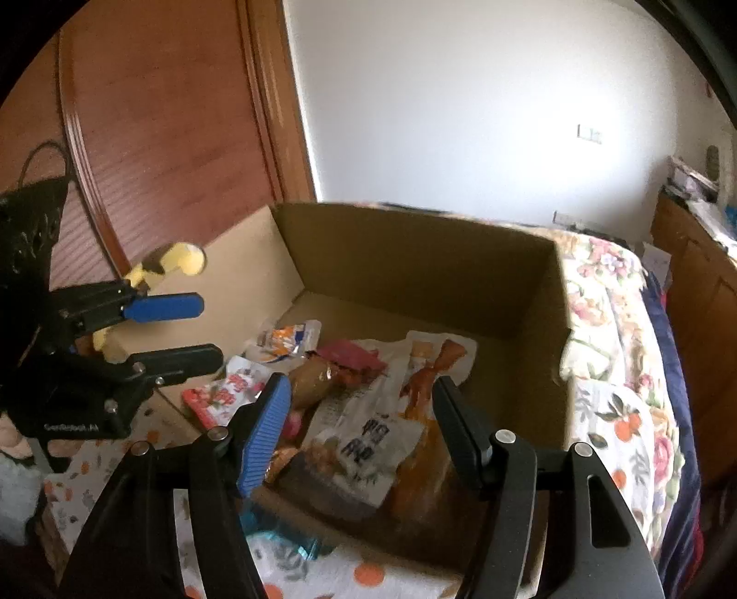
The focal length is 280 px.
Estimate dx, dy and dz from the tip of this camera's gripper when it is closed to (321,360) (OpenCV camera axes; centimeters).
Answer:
(-3.5, 1.2, 11.2)

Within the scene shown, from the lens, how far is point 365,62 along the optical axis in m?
1.31

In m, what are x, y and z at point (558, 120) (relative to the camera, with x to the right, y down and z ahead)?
(1.127, -1.050, 1.061)

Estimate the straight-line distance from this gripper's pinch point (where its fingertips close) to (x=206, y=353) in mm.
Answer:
82

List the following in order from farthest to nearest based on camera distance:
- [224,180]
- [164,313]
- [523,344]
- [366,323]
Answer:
[224,180]
[366,323]
[523,344]
[164,313]

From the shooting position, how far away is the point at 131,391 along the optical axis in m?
0.09

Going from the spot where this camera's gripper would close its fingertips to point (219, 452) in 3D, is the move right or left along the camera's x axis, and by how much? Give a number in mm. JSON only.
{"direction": "left", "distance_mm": 42}

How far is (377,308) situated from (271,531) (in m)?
0.25

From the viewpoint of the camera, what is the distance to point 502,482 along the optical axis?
2.13 inches

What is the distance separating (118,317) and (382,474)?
0.21 meters

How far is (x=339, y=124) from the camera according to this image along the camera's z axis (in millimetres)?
1698

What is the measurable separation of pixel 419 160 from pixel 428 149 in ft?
0.32

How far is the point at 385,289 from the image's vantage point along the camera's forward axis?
303 mm

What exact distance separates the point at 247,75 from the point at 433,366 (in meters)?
1.12

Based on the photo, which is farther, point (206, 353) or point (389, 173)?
point (389, 173)

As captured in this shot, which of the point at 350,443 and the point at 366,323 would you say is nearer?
the point at 350,443

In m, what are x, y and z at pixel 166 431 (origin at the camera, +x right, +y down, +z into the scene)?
(-0.203, 0.131, 0.223)

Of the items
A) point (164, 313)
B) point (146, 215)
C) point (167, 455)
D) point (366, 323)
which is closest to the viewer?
point (167, 455)

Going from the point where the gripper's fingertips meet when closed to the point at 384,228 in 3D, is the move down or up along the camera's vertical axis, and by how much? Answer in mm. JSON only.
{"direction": "up", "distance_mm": 108}

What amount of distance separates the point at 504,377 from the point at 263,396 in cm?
22.0

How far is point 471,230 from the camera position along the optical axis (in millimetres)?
216

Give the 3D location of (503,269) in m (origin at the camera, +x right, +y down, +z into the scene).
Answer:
(0.122, -0.031, 0.220)

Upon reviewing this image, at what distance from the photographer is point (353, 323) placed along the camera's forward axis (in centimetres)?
31.6

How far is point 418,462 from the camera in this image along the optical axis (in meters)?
0.17

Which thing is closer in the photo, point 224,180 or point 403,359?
point 403,359

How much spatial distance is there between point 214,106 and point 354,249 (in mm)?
856

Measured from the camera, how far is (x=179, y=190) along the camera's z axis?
0.68 metres
